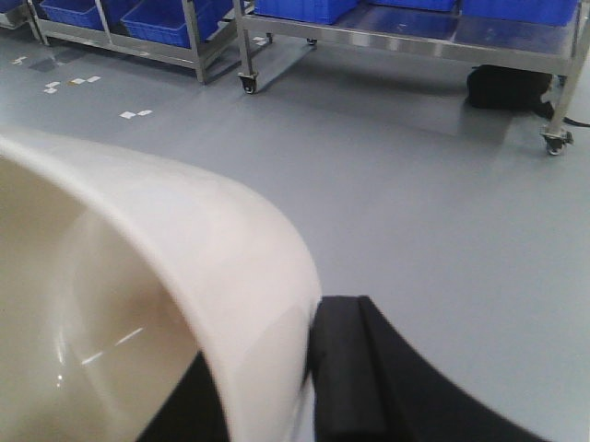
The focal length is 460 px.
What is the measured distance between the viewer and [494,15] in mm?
1921

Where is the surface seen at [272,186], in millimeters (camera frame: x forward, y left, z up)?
(1704, 76, 69)

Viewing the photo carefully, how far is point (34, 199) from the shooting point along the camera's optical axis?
159 mm

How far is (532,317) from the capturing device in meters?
1.221

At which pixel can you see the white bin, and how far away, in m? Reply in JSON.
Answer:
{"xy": [156, 222], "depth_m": 0.107}

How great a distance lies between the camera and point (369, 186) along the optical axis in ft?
5.512

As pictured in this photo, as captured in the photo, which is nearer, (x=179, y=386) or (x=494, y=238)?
(x=179, y=386)

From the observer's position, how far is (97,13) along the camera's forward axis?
8.366ft

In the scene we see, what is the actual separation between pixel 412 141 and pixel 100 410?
184.3cm

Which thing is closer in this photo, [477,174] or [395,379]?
[395,379]

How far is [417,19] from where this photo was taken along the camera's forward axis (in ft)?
6.421

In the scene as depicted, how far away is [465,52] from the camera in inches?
67.49

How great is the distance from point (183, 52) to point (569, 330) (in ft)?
6.624

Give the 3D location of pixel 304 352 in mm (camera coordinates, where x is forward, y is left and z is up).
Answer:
(112, -3, -36)

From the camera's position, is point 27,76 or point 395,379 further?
point 27,76

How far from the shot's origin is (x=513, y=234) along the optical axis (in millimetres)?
1459

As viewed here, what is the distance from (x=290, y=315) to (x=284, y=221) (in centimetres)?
6.0

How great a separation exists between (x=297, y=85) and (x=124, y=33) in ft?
3.291
